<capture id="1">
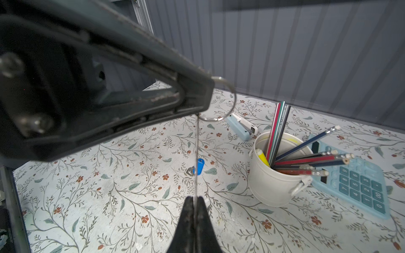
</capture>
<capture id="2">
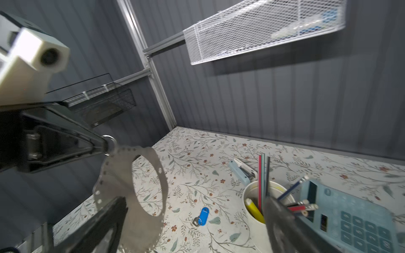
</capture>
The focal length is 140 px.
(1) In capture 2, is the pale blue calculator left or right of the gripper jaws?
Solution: right
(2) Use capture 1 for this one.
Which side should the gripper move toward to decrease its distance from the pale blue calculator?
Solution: right
